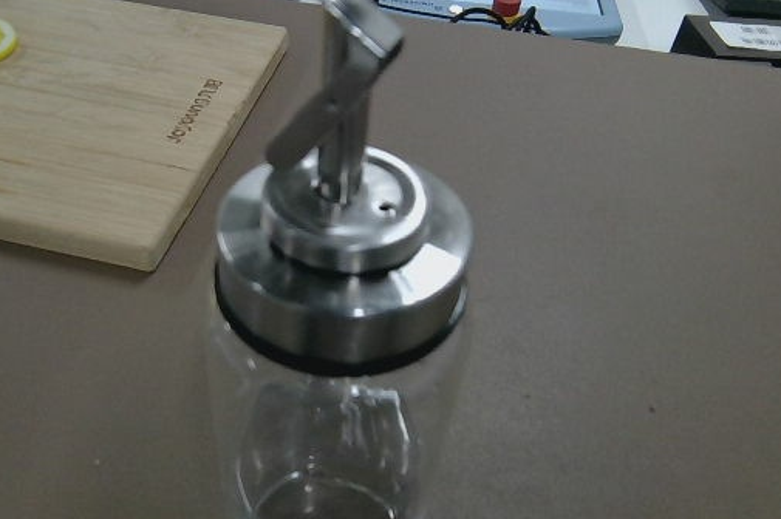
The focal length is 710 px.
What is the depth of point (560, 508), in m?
0.277
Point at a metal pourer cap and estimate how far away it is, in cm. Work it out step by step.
Position in the image: (345, 243)
Edges: (267, 152), (471, 230)
Size in pixels = √((471 − 267)² + (230 − 152)²) = 218 px
True size ≈ 4.4 cm
Depth = focal length × true size ÷ size in pixels = 710 × 4.4 ÷ 218 = 14.3 cm
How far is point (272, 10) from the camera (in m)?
0.558
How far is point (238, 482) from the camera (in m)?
0.175
